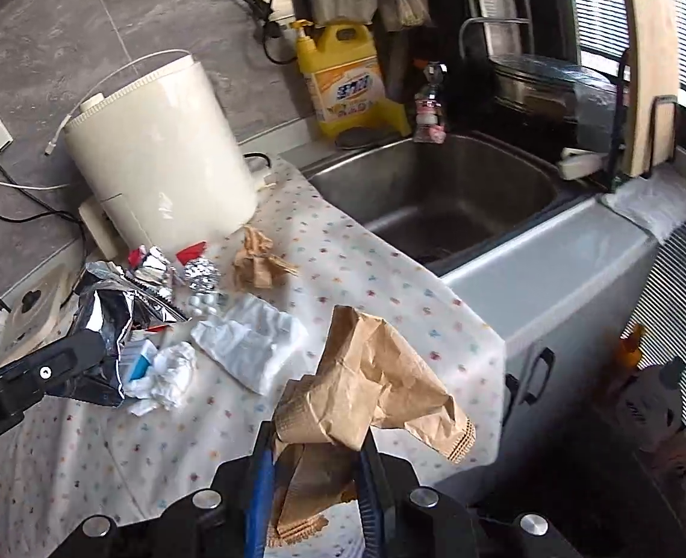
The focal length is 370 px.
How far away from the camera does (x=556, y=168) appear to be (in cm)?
45.8

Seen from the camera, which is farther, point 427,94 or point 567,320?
point 427,94

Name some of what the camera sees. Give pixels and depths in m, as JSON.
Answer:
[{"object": "crumpled brown paper bag", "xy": [372, 378], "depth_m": 0.110}]

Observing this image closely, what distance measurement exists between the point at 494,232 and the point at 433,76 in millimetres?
283

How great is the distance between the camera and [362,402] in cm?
10.6

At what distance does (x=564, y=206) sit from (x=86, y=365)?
47.7cm

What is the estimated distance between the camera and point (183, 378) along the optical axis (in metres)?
0.312

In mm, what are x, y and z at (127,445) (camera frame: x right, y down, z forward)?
(-202, 151, 279)

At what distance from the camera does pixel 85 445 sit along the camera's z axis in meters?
0.288

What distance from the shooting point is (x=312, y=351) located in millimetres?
307

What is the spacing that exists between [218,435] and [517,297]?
0.947ft

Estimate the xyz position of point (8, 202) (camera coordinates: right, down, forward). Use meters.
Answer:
(-0.625, -0.180, 0.480)

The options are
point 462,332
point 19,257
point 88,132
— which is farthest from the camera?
point 19,257

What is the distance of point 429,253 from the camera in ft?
2.067

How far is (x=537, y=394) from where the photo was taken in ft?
1.388

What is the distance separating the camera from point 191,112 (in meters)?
0.384

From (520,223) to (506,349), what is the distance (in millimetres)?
169

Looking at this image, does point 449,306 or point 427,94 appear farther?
point 427,94
